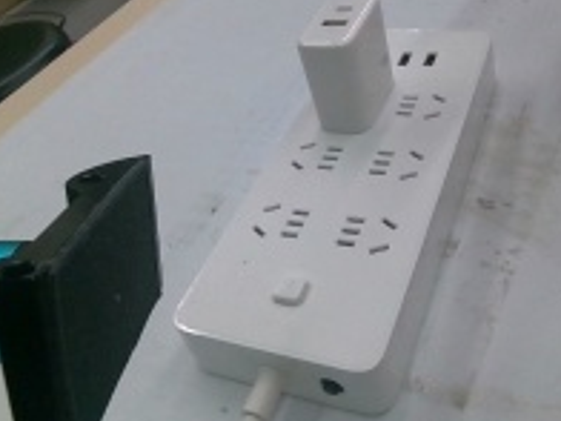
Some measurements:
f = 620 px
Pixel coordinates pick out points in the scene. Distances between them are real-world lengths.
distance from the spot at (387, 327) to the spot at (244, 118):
20.3cm
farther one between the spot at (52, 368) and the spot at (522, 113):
the spot at (522, 113)
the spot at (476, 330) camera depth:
23.9cm
